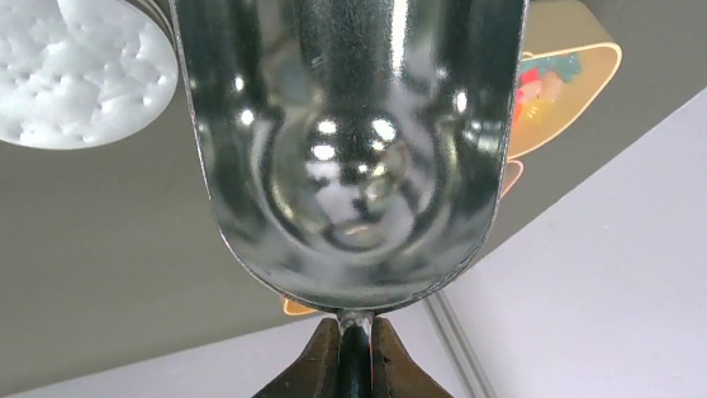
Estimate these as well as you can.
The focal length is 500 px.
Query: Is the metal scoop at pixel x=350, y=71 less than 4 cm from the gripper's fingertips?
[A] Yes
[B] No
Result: B
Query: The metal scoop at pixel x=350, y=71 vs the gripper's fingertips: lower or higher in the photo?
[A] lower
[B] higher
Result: B
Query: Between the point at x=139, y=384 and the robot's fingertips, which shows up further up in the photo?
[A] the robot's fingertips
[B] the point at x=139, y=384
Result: A
